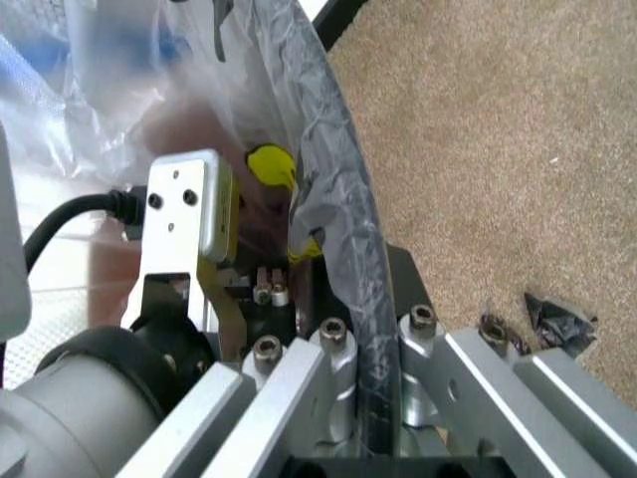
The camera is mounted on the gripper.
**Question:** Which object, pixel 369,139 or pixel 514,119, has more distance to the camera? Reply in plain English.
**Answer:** Pixel 369,139, it's more distant.

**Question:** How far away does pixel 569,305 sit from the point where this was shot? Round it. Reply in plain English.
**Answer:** Around 32 cm.

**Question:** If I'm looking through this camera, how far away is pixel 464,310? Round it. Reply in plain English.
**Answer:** Roughly 37 cm.

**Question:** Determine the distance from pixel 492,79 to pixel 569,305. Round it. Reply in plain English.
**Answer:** ~21 cm

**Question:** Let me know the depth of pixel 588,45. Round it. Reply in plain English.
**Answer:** 35 cm, roughly.

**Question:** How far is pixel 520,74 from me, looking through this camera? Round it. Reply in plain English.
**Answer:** Around 37 cm.

